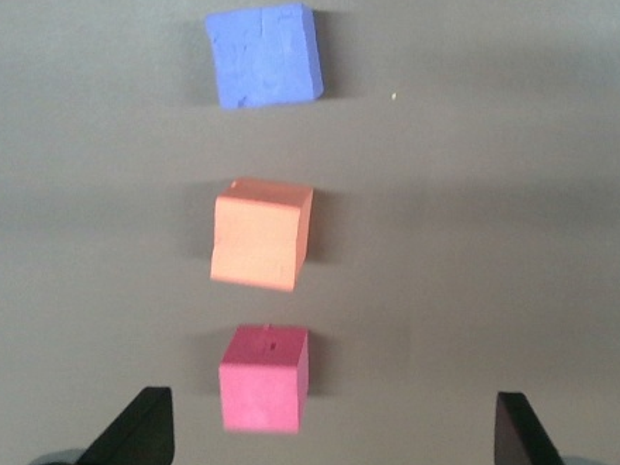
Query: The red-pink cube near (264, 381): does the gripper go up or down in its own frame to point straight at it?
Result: down
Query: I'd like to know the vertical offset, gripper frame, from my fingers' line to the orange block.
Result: 0.030 m up
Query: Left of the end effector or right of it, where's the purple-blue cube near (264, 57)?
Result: left
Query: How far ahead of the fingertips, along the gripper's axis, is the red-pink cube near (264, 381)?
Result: ~0.245 m
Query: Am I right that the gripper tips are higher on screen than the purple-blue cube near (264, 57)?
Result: no
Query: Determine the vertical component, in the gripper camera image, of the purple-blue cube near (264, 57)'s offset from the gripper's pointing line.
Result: 0.146 m up
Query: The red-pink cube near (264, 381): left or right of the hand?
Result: left
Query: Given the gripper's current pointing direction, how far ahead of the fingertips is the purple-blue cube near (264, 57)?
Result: ~0.190 m
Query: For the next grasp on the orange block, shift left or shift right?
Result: left
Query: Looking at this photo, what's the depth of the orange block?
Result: ~0.372 m
